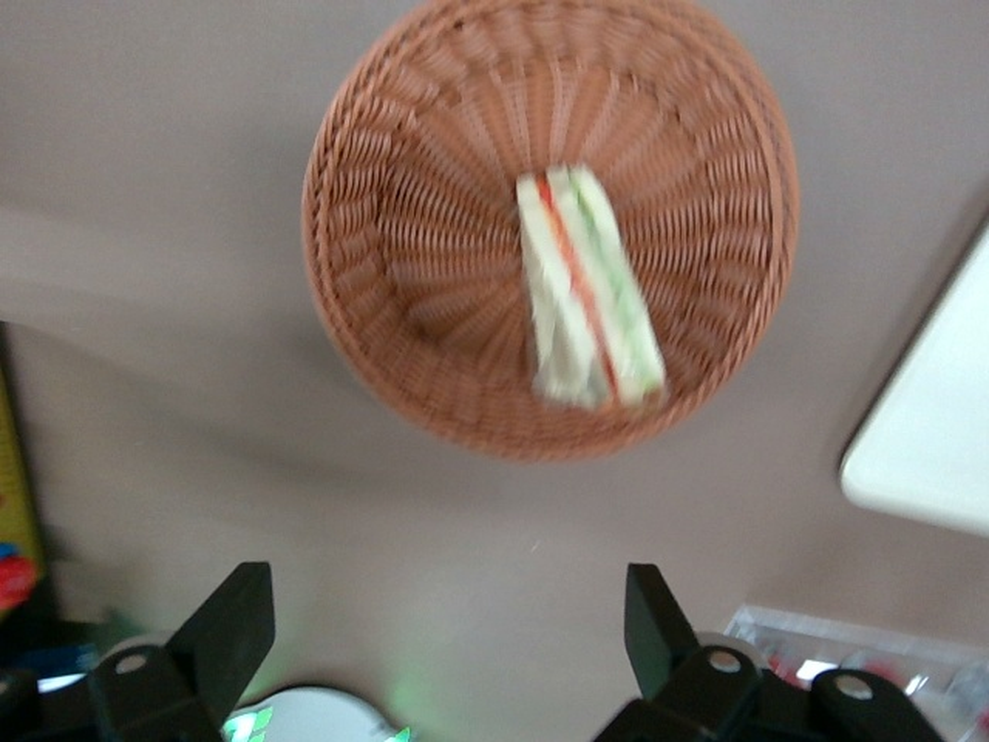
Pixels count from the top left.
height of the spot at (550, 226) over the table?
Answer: It's 5.2 cm up.
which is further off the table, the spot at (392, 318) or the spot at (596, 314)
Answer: The spot at (596, 314) is higher.
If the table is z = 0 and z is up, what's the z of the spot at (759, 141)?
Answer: It's 4.6 cm up.
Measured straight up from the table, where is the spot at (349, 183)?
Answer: It's 3.7 cm up.
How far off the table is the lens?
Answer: The camera is at 40.6 cm.
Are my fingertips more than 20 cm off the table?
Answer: Yes.
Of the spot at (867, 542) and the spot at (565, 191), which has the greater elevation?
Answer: It's the spot at (565, 191).
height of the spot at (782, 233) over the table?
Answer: It's 5.1 cm up.
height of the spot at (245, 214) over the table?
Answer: It's 0.0 cm up.
